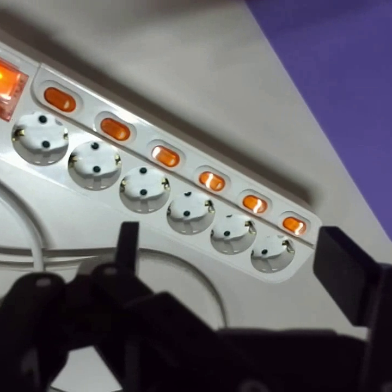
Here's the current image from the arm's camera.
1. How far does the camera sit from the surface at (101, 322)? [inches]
approximately 4.5 inches
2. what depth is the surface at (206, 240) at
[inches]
approximately 13.2 inches
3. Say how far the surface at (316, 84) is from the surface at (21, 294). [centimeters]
approximately 29.0 centimeters
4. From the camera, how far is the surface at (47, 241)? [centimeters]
approximately 35.0 centimeters
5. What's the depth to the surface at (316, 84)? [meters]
approximately 0.328 meters
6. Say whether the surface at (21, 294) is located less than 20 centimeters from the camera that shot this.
yes
